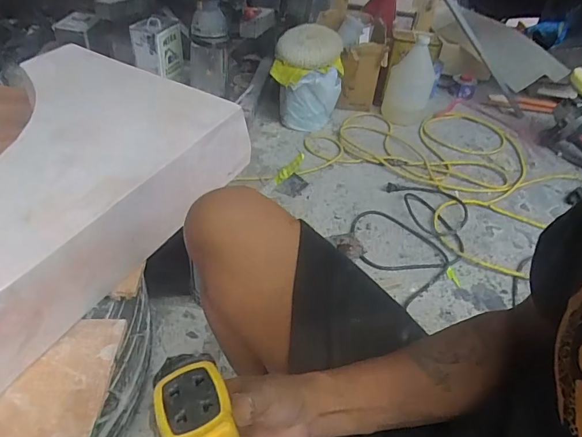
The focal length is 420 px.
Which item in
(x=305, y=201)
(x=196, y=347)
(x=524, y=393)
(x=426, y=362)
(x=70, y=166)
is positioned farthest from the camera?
(x=305, y=201)

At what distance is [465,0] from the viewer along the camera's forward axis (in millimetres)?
2315

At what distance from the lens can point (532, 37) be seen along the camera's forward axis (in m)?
1.72

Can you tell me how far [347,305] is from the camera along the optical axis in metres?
0.43

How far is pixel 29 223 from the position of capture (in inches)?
18.57

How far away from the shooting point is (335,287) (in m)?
0.44

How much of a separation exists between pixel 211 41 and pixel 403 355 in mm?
1176

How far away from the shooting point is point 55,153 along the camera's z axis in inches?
21.66

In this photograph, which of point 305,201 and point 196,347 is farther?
point 305,201

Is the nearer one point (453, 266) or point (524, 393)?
point (524, 393)

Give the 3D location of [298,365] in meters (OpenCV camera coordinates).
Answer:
(0.007, 0.146, 0.418)

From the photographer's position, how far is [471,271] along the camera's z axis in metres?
1.04

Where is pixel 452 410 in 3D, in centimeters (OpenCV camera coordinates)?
(14.1, 16.7, 36.8)

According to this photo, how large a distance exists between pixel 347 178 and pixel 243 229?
33.86 inches

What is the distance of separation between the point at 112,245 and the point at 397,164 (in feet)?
3.31

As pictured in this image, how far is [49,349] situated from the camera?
0.51m

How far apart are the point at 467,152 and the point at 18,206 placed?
1347mm

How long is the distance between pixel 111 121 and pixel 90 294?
0.25m

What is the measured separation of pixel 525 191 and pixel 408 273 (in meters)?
0.55

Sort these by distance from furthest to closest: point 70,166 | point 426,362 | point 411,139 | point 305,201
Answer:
1. point 411,139
2. point 305,201
3. point 70,166
4. point 426,362

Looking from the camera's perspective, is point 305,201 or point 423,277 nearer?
point 423,277

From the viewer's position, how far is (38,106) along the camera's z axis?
2.010 feet

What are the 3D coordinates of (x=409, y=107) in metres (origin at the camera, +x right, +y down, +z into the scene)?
(0.441, -0.411, 1.566)
